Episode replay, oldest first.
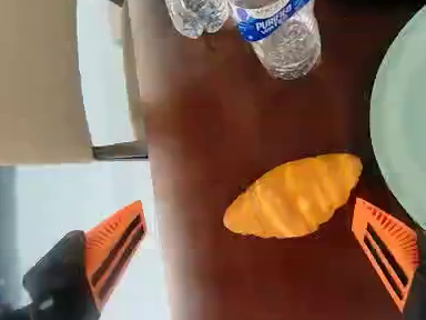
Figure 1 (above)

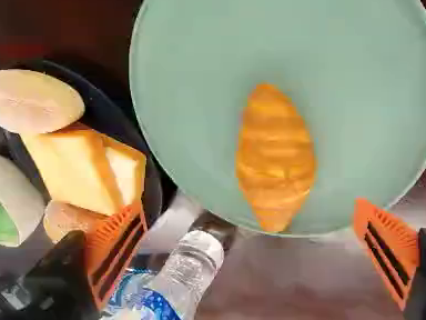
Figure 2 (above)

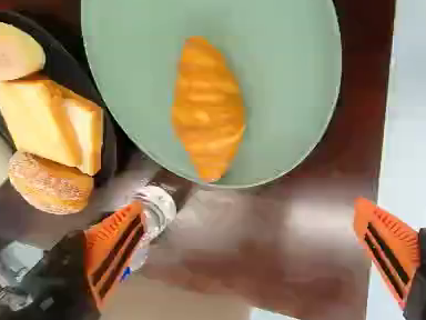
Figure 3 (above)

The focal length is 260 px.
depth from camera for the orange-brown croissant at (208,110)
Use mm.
229mm.
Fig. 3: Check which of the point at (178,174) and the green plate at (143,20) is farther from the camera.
The point at (178,174).
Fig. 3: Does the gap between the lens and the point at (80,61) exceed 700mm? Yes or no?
No.
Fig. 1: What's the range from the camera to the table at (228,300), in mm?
289mm.
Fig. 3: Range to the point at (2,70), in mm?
323mm.
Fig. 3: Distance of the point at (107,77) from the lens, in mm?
298mm.
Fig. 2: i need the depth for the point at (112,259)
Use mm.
146mm.
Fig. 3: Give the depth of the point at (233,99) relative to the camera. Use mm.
233mm.
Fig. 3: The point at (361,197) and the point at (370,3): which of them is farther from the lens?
The point at (361,197).
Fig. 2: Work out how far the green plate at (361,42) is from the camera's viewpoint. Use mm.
161mm.
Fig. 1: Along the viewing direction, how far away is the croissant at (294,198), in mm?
222mm.
